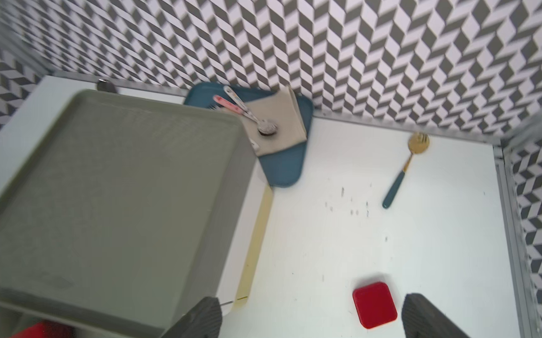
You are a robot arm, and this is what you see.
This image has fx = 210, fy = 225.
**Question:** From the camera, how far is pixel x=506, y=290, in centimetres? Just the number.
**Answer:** 30.1

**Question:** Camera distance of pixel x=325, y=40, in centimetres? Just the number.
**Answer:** 36.2

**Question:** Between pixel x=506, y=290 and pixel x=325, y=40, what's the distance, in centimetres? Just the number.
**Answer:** 51.1

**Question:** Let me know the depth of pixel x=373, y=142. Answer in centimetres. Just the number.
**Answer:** 45.3

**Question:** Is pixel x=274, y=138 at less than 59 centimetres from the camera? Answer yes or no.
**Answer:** yes

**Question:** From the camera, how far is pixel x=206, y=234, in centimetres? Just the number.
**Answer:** 19.1

